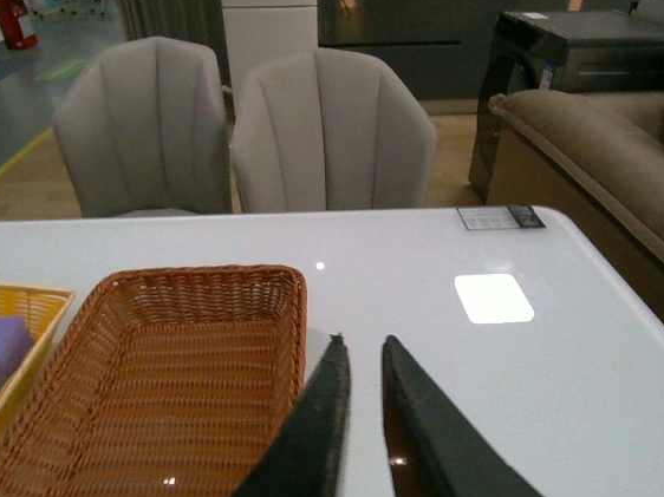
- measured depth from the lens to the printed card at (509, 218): 82 centimeters.
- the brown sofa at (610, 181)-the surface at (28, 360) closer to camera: The surface at (28, 360).
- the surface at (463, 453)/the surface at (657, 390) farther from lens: The surface at (657, 390).
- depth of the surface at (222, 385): 49 centimeters.
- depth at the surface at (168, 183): 125 centimeters.
